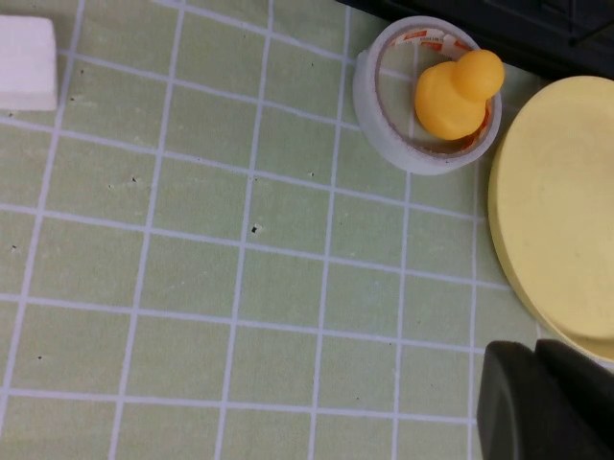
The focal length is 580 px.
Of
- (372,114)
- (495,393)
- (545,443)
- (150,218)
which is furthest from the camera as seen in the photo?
(372,114)

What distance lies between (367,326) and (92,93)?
0.189 meters

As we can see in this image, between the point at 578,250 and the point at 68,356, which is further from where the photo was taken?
the point at 578,250

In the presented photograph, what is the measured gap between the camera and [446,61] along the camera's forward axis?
37.6 centimetres

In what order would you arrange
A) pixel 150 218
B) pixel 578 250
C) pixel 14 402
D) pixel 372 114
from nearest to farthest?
pixel 14 402 → pixel 150 218 → pixel 372 114 → pixel 578 250

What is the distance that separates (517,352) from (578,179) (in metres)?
0.337

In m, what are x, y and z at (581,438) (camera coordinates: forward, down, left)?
(0.078, 0.027, -0.037)

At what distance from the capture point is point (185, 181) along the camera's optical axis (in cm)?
30.1

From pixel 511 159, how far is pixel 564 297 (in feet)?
0.313

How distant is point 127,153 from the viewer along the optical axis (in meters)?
0.293

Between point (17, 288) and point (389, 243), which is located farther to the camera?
point (389, 243)

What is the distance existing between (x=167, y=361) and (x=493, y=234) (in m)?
0.207

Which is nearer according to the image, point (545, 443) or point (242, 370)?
point (545, 443)

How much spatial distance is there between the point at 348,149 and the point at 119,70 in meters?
0.132

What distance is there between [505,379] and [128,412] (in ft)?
0.705

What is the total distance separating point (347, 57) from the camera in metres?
0.352

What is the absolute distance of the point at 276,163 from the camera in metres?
0.322

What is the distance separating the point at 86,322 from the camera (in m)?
0.271

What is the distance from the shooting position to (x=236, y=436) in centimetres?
28.5

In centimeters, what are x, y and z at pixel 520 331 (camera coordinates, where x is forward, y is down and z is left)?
(35.8, 5.7, -13.3)

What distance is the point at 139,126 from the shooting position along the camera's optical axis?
0.298 m

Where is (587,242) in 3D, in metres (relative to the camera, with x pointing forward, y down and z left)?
(0.392, 0.003, -0.190)

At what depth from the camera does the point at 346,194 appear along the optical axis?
334 millimetres
